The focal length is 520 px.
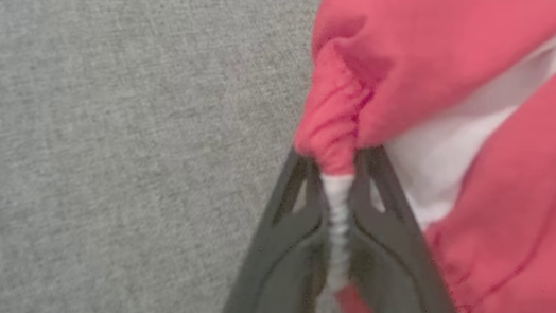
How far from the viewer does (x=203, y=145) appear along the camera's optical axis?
0.135 metres

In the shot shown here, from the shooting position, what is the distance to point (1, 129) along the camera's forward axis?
126mm

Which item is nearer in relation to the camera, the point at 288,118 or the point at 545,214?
the point at 545,214

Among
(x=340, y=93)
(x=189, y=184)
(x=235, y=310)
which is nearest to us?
(x=235, y=310)

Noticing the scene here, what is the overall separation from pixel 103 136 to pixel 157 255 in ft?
0.106

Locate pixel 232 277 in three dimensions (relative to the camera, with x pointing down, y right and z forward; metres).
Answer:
(0.027, -0.010, 0.123)

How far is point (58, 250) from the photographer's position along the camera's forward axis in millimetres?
117

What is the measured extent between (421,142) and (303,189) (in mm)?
26

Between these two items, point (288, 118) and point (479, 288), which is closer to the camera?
point (479, 288)

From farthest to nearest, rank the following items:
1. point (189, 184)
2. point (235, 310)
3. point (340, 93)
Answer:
point (189, 184)
point (340, 93)
point (235, 310)

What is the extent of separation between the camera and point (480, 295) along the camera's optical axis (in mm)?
94

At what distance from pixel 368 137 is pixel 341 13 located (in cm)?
2.5

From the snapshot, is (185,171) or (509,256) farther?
(185,171)

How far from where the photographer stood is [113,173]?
127 millimetres

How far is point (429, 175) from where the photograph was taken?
0.099 m

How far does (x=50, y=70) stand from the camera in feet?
0.444

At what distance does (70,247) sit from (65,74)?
0.045m

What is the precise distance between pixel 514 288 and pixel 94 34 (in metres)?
0.119

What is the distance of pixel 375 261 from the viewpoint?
2.98 inches

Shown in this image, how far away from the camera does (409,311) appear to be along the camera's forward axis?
0.068 metres

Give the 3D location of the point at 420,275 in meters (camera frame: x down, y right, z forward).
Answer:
(0.016, 0.020, 0.071)

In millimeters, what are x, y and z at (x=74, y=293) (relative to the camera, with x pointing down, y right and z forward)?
(28, -41, 115)

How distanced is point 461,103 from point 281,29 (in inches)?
2.96
